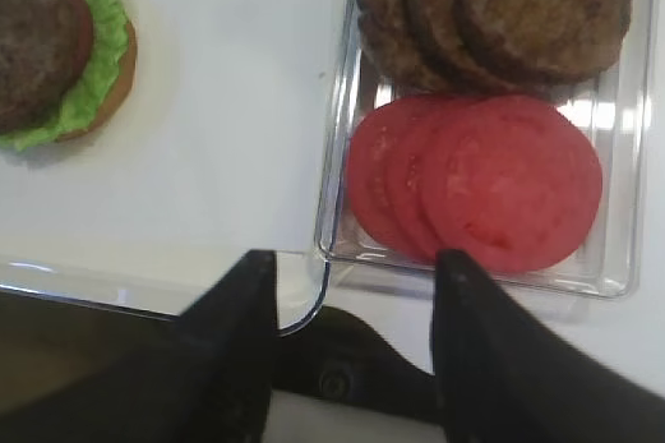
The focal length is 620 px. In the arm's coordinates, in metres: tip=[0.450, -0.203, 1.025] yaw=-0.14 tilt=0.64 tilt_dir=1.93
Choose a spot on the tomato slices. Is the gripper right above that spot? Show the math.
Tomato slices: at (475, 181)
Spot straight below the gripper: (488, 303)
Gap right in the image ≈ 0.000 m
Gap up in the image ≈ 0.055 m
Image right, in the arm's axes = (cos(yaw), sin(yaw)) = (cos(-0.14), sin(-0.14)) = (0.990, -0.140)
Image up, in the arm's axes = (-sin(yaw), cos(yaw)) = (0.140, 0.990)
Move = gap right × image right + gap up × image up = 0.000 × (0.990, -0.140) + 0.055 × (0.140, 0.990) = (0.008, 0.054) m
Target = tip + move = (0.450, -0.203) + (0.008, 0.054) = (0.458, -0.149) m
Length of the move = √(0.008² + 0.054²) = 0.055 m
Lined up (within 0.02 m)? 0.055 ≥ 0.02, so no
